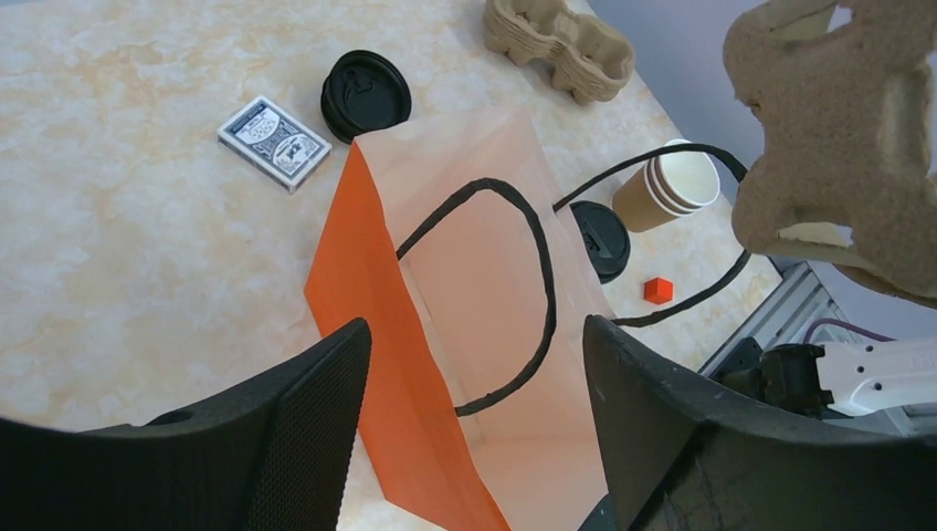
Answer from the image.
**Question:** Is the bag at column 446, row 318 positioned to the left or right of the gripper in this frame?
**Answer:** left

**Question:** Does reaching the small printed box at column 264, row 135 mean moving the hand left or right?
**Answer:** left

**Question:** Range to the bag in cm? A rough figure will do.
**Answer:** 47 cm

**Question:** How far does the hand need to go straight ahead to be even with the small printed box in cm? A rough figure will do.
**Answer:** 33 cm

